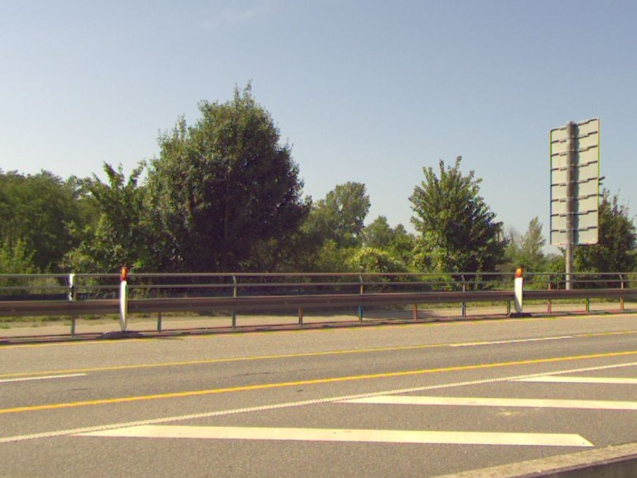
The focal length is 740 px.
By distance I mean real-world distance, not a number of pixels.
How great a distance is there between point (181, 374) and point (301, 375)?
5.93 feet

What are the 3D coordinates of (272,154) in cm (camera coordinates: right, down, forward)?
(-151, -265, 2398)

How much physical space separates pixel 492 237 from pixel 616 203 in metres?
8.49

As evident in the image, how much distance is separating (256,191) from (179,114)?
12.5 feet

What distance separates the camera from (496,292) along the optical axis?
76.8ft

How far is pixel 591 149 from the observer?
103 ft

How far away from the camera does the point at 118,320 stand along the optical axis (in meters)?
16.1

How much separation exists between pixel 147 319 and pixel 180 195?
202 inches

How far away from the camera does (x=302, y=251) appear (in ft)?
83.6

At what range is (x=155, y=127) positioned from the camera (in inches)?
946

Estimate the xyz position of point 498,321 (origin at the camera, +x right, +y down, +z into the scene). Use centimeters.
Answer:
(488, 215, 2001)

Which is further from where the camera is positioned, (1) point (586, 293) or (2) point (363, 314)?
(1) point (586, 293)

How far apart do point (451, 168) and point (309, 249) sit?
10.1m

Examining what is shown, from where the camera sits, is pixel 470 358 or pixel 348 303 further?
pixel 348 303

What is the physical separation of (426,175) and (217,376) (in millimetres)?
24129

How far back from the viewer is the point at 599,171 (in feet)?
102

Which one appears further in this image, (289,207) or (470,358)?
(289,207)

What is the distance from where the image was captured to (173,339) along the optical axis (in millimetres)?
14828

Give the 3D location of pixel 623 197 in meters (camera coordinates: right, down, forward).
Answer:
(14.87, -1.91, 36.18)

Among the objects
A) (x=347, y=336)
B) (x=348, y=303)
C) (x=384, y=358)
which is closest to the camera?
(x=384, y=358)

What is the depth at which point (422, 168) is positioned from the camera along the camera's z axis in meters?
34.5

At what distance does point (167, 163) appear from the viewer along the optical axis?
22.8 metres

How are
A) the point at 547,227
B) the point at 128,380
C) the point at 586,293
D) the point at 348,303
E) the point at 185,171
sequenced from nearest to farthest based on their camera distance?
the point at 128,380 < the point at 185,171 < the point at 348,303 < the point at 586,293 < the point at 547,227
